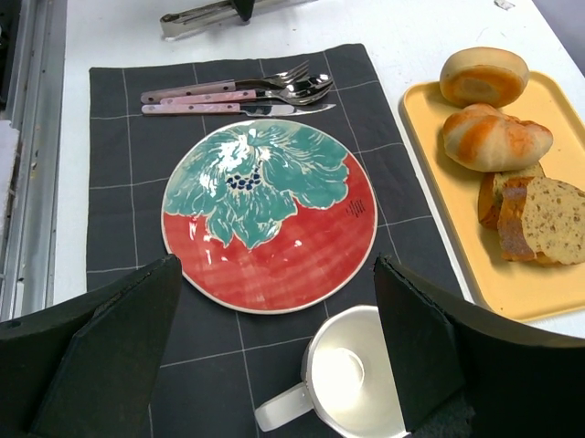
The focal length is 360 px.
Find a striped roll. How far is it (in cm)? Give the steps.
Position in the image: (496, 136)
Edge pixels: (443, 124), (539, 159)
Span in the image = √((539 − 443)² + (159 − 124)²) = 102 px
Actual span ≈ 10.6 cm
Depth = focal length × actual span / span in the image = 360 × 10.6 / 102 = 37.4 cm
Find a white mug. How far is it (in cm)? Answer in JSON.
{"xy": [352, 382], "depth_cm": 31.1}
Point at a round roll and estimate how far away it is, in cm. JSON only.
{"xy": [484, 76], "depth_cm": 40.1}
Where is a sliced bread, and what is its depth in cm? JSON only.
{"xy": [539, 220], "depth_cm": 34.6}
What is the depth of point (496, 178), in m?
0.390
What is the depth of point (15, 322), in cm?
7.3
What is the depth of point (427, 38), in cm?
51.1
